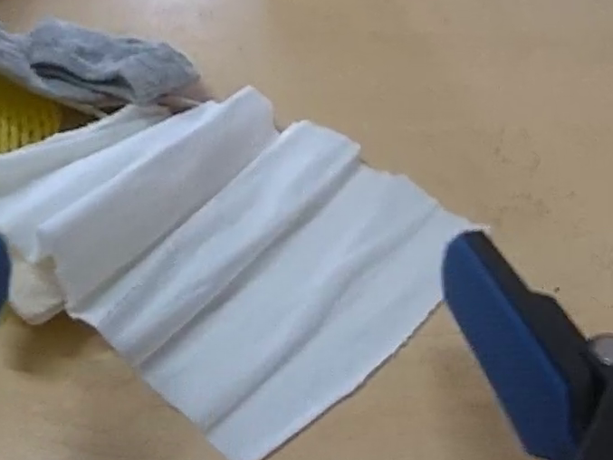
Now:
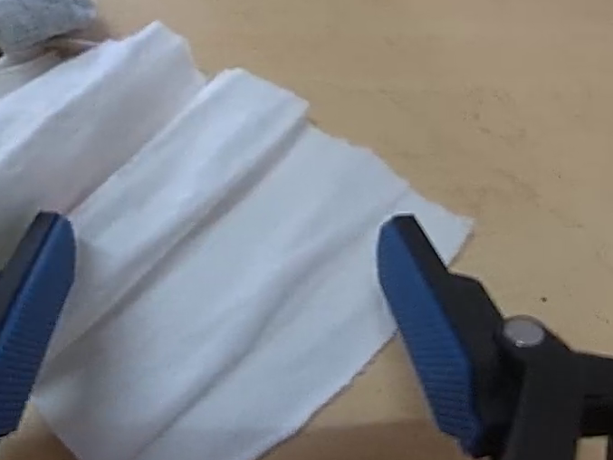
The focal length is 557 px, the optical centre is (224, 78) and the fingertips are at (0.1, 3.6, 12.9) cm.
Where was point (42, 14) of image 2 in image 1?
[163, 71]
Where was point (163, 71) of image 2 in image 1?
[252, 123]
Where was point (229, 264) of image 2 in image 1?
[301, 265]
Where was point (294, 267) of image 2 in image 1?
[351, 266]
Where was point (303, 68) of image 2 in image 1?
[355, 118]
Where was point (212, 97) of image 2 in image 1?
[285, 142]
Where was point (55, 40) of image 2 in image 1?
[168, 96]
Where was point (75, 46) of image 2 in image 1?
[182, 104]
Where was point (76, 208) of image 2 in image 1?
[183, 224]
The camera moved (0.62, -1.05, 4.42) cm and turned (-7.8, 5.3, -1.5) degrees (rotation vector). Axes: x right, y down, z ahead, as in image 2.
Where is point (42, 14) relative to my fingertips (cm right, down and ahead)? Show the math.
In image 1: (163, 71)
Lens distortion: too large to triangulate
Depth ≈ 16.4 cm
Right of the camera ≈ -5.6 cm
Down from the camera ≈ -2.0 cm
Offset = (right, down, depth) - fingertips = (-5.6, -2.0, 16.4) - (0.1, 3.6, 12.9) = (-5.7, -5.6, 3.5) cm
Is that point where the fingertips would close? no
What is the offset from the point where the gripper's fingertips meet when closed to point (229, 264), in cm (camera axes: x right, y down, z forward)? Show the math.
In image 1: (301, 265)
Lens distortion: small
With the camera's turn undone = (301, 265) rotated by (7.8, -5.3, 1.5) degrees = (243, 184)
Parallax in y = 184 - 264 = -80 px
Pixels from centre = 184 - 78 = 106 px
Depth = (focal length * move down - pixels from centre * move ahead) / parallax = (557 * (-1.05) - 106 * 4.42) / (-80) = (-584.85 - 468.52) / (-80) = -1053.37 / (-80) = 13.2 cm
Right of the camera ≈ 0.1 cm
Down from the camera ≈ 4.6 cm
Offset = (right, down, depth) - fingertips = (0.1, 4.6, 13.2) - (0.1, 3.6, 12.9) = (0.0, 1.0, 0.3) cm
Is that point where the fingertips would close? yes
